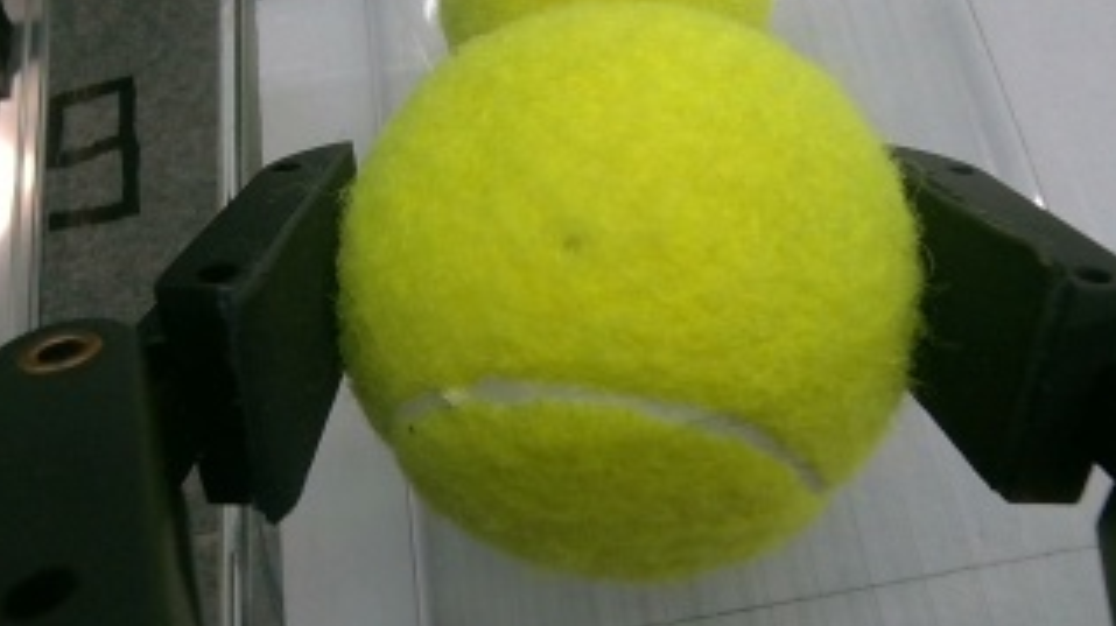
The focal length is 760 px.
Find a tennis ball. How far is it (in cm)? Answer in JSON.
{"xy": [627, 264], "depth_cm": 5.8}
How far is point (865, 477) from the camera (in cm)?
15.5
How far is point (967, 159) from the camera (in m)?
0.17
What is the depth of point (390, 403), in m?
0.07
